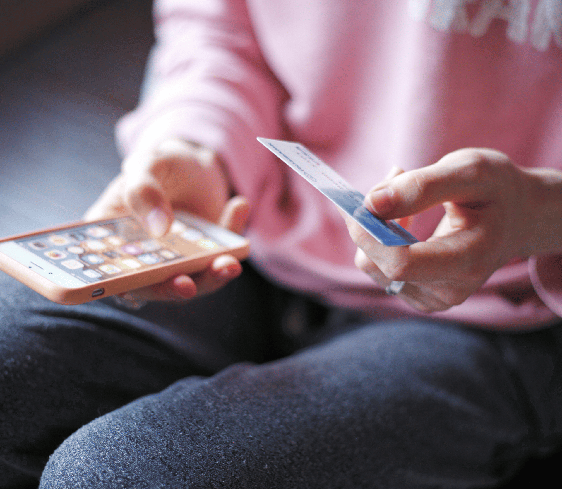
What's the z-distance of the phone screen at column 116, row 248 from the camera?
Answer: 37.4 centimetres.
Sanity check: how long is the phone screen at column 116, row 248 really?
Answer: 12.0 centimetres.
